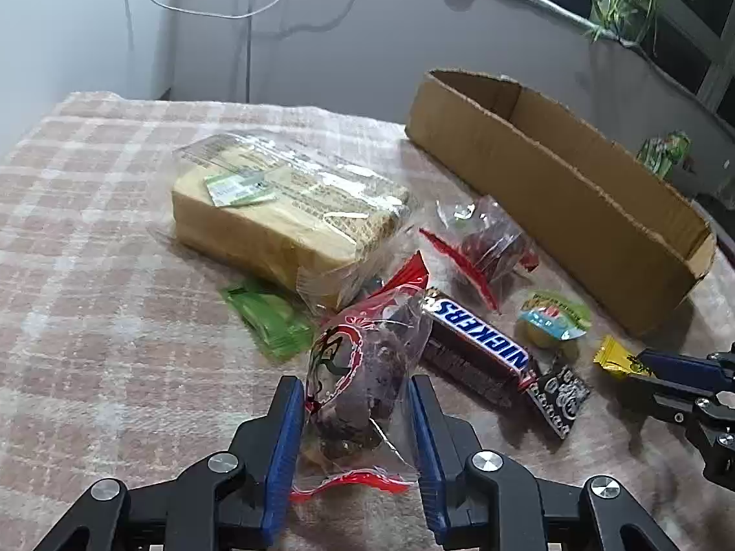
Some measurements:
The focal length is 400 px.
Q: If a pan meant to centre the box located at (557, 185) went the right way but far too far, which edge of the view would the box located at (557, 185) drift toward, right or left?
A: left
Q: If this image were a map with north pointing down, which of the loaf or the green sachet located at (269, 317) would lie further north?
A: the green sachet
